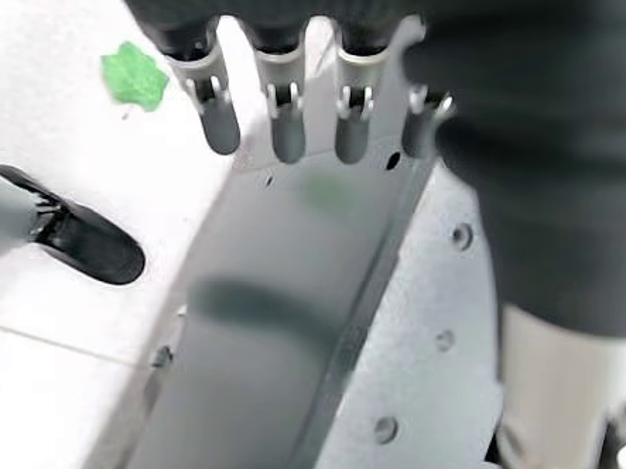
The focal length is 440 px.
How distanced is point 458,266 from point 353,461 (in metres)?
0.091

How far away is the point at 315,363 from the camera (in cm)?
18.5

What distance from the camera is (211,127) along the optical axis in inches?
6.31

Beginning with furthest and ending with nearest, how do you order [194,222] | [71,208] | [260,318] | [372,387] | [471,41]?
[194,222] → [71,208] → [260,318] → [372,387] → [471,41]

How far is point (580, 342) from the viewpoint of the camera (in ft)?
0.204

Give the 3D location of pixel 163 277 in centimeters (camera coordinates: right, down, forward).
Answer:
(-19.8, 5.8, 59.4)

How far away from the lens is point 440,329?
18.2 centimetres

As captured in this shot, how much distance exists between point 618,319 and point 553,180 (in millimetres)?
22

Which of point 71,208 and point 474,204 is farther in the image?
point 71,208

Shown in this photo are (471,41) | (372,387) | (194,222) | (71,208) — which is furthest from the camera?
(194,222)

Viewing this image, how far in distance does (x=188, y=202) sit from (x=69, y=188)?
0.449 ft

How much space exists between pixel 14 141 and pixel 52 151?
0.038 metres

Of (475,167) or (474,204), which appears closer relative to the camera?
(475,167)

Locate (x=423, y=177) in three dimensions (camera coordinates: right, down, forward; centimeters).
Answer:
(4.5, -2.3, 18.3)

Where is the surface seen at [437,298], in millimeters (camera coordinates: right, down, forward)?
(52, 27, 182)

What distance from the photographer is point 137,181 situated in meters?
0.589

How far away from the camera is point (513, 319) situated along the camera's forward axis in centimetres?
6.9

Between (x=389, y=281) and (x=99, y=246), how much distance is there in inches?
17.69

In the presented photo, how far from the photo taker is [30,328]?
531 millimetres

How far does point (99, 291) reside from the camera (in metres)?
0.562

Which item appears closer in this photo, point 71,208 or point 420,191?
point 420,191

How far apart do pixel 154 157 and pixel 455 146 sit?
1.918 feet

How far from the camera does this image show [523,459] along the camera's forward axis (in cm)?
7.9
